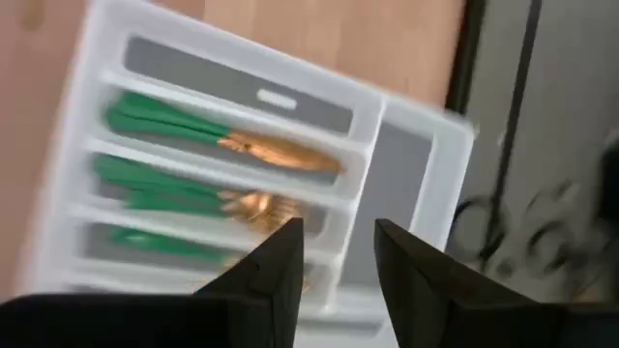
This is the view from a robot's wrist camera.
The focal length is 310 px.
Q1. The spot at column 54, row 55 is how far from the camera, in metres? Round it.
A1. 0.26 m

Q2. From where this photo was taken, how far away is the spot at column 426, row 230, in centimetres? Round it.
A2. 39 cm

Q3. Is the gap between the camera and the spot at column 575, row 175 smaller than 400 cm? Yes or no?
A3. yes

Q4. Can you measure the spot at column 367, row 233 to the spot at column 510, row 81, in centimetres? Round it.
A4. 158 cm

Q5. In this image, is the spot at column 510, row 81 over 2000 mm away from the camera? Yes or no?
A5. no

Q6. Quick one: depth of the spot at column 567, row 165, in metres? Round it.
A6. 1.77 m

